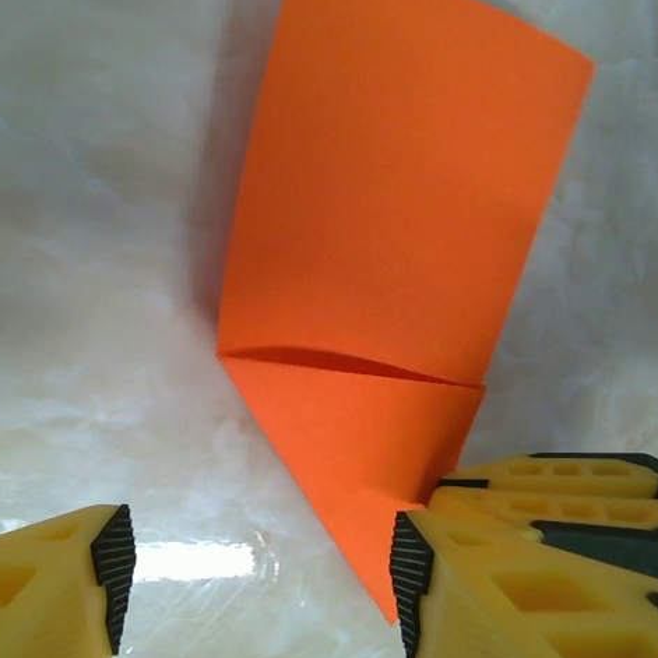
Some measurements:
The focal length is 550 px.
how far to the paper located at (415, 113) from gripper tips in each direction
Expressed in the hand's own frame, the displacement to the paper is 1.6 inches to the right, 2.4 inches up and 3.7 inches forward.
